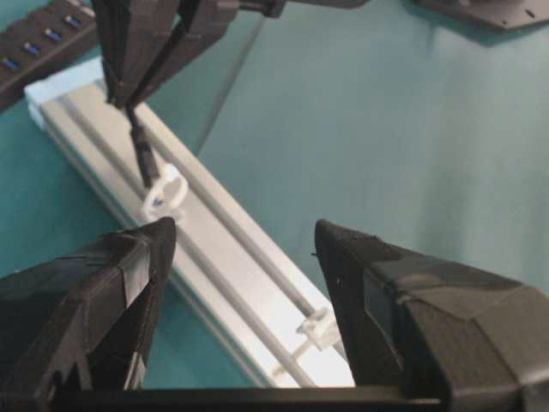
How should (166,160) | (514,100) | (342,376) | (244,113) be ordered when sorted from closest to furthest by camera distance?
(342,376)
(166,160)
(244,113)
(514,100)

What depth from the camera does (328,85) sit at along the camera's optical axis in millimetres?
450

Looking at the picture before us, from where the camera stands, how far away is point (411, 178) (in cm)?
41.3

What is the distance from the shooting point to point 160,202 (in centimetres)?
32.2

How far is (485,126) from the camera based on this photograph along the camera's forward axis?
0.457 metres

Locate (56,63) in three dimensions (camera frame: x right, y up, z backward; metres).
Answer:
(-0.152, 0.103, -0.400)

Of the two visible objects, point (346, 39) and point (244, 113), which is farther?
point (346, 39)

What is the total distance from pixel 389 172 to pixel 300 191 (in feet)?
0.244

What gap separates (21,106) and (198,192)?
0.155m

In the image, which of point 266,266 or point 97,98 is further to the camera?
point 97,98

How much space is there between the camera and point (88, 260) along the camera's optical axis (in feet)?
0.361

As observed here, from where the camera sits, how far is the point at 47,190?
14.05 inches

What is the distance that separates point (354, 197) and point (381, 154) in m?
0.050

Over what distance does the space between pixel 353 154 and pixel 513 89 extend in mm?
184

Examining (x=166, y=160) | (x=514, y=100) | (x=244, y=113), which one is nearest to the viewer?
(x=166, y=160)

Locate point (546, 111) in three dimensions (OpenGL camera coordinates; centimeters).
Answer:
(25.1, 8.1, -48.1)

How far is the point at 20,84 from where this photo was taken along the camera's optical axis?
385mm

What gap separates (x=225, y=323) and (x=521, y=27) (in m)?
0.427

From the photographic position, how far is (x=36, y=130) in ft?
1.255

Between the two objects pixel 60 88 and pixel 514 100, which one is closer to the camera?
pixel 60 88

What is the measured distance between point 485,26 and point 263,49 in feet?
0.737

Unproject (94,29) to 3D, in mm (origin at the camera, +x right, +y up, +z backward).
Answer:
(-129, 132, -414)

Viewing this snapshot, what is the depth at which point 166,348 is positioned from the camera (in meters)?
0.312
